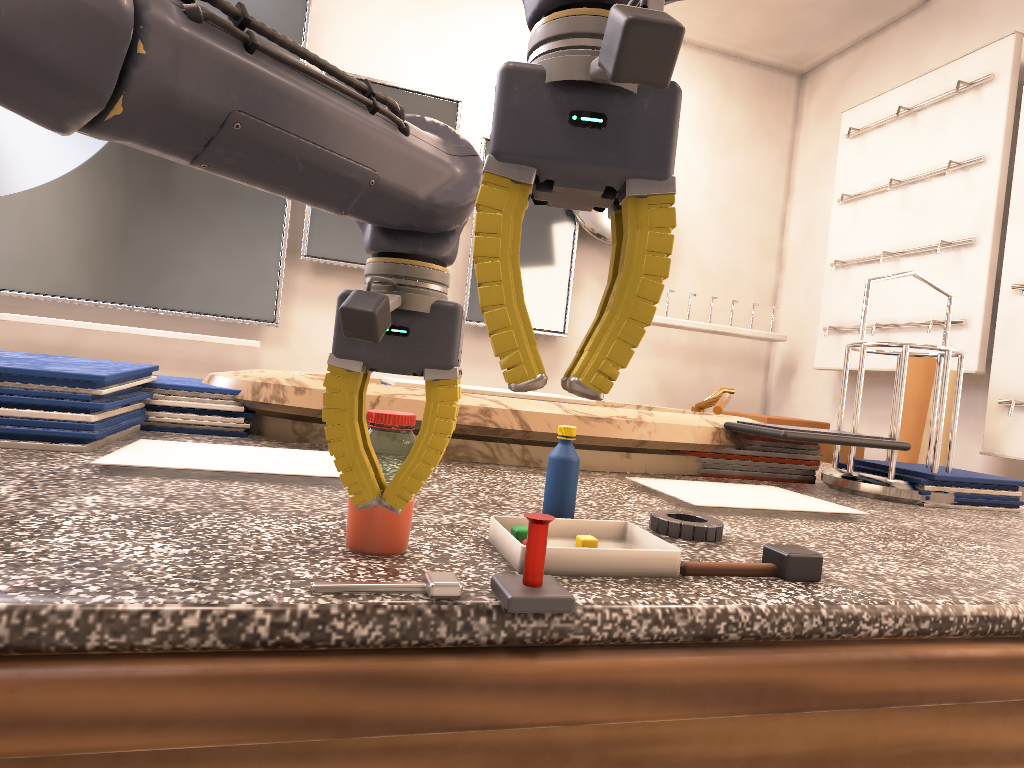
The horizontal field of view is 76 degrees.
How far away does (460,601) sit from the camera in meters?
0.552

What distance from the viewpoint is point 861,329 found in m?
1.558

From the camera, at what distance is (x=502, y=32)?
10.874 feet

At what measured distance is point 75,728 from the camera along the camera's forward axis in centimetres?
44.6

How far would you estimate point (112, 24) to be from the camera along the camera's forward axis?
10.10 inches

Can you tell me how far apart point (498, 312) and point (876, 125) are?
3.402 metres

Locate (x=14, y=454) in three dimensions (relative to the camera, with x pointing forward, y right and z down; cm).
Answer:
(96.7, -73.9, 10.5)

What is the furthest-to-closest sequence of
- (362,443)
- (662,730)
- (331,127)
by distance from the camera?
(662,730)
(362,443)
(331,127)

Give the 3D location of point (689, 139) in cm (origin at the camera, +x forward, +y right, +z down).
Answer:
(364.2, 99.2, -136.7)

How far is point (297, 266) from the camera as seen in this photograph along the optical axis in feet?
10.106

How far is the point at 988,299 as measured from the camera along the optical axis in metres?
2.467

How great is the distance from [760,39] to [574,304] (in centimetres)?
174.7

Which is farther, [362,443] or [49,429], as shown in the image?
[49,429]

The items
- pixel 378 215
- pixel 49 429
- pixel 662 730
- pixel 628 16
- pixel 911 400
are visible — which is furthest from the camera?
pixel 911 400

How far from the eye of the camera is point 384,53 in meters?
3.153

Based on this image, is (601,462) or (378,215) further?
(601,462)

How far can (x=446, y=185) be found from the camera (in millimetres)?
457

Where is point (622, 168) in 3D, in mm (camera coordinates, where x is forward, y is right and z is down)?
(312, 53, -103)

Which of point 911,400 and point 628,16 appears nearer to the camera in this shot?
point 628,16

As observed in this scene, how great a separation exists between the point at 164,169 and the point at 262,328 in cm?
78.0

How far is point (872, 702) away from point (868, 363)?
104.69 inches

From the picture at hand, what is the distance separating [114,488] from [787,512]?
107.3cm

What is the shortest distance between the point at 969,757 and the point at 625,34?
92.1 centimetres
